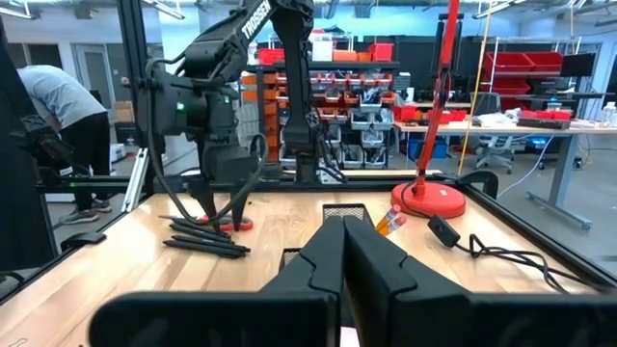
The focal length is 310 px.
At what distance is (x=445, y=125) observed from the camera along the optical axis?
7.369 ft

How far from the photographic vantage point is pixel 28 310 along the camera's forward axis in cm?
35.6

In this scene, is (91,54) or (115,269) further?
(91,54)

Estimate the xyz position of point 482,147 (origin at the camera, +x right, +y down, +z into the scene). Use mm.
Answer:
(2070, -314, 3700)

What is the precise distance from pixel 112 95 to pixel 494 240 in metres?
5.183

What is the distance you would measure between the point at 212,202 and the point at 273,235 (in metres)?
0.126

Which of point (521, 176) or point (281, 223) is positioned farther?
point (521, 176)

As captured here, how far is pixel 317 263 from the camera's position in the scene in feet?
0.225

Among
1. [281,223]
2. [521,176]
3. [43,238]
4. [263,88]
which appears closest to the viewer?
[281,223]

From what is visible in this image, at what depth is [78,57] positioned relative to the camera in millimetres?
4245

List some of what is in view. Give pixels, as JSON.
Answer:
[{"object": "person", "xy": [58, 107]}]

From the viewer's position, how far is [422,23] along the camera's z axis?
443.1cm

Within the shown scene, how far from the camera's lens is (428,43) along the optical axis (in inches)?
143.24

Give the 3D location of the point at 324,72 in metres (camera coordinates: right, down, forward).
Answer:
(0.106, -0.744, 2.276)

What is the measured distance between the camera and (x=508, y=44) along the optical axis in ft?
13.252

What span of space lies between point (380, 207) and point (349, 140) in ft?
5.788

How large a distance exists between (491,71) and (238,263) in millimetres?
4127

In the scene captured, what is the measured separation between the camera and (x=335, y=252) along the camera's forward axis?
0.075 m
